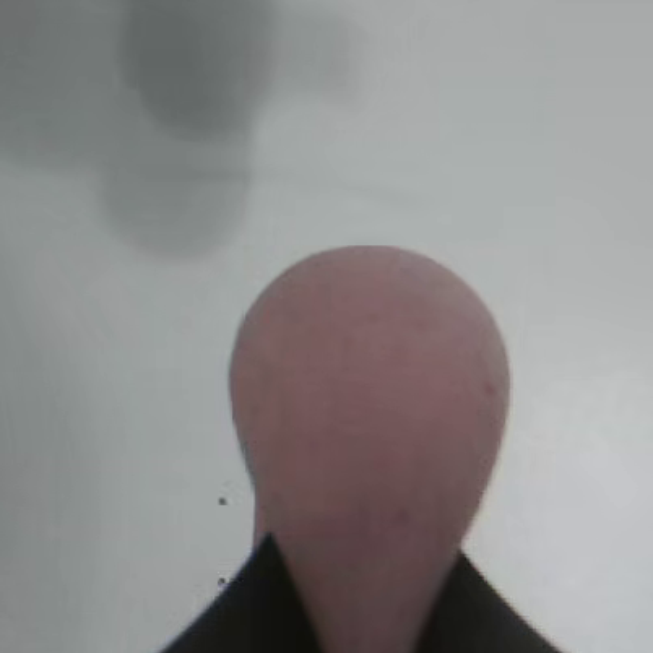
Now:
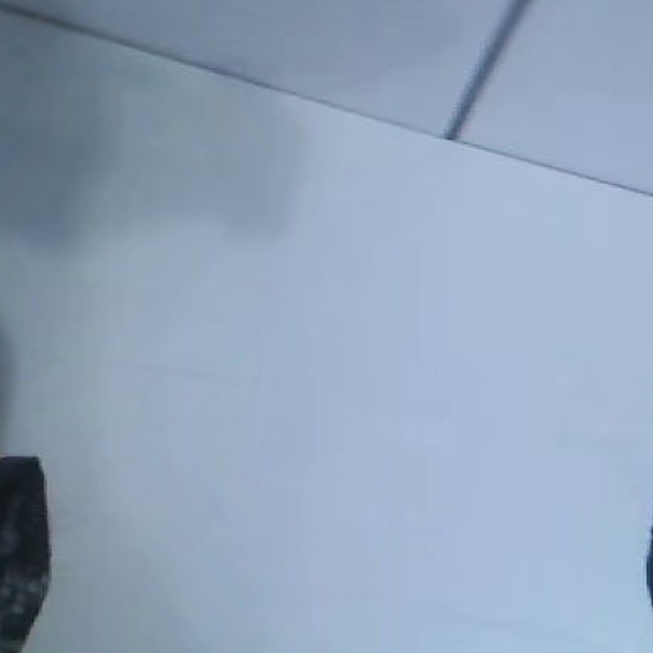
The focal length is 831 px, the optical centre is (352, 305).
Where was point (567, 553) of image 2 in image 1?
[293, 95]
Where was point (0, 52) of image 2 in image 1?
out of view
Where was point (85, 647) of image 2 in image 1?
out of view
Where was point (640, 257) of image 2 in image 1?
out of view
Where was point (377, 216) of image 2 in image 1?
out of view
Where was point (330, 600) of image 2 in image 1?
[44, 188]
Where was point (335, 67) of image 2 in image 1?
out of view
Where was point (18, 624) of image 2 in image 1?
on the gripper
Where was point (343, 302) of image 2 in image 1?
out of view
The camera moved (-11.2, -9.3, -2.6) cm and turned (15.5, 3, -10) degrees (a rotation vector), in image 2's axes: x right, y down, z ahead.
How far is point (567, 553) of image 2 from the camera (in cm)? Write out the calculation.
Same point in image 1: (293, 95)
Lens distortion: small
With the camera's turn undone = (293, 95) rotated by (-15.5, -3, 10) degrees = (269, 312)
Parallax in x = 269 - 567 = -298 px
Pixels from centre = 269 - 352 = -83 px
Depth = (focal length · move right - pixels from centre · move ahead) / parallax = (831 · (-11.2) - (-83) · (-2.6)) / (-298) = (-9307.2 - 215.8) / (-298) = -9523 / (-298) = 32.0 cm
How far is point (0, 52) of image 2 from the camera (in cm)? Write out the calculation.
Same point in image 1: out of view, so can't triangulate
Depth ≈ 34.0 cm
